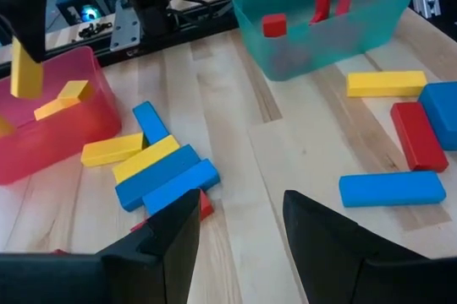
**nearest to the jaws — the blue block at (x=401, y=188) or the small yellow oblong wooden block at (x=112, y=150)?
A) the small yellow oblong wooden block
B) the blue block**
B

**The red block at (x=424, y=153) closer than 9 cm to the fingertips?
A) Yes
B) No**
B

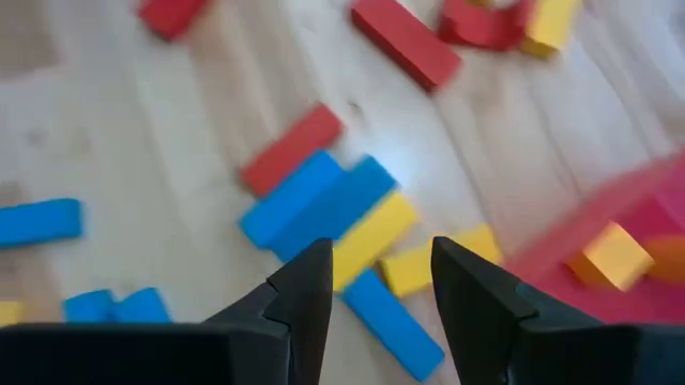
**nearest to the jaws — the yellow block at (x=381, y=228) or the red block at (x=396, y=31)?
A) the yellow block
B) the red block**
A

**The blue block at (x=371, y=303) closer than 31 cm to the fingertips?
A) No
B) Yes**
B

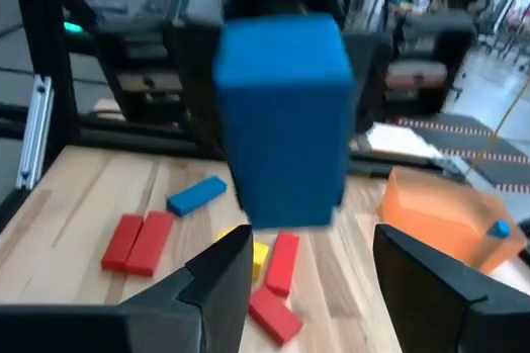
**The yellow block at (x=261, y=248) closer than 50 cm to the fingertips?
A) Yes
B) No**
A

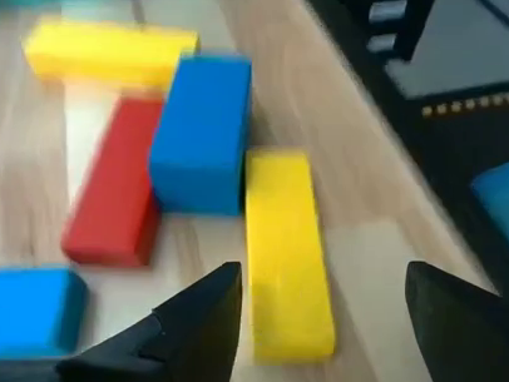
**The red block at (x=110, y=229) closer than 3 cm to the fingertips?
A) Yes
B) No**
B

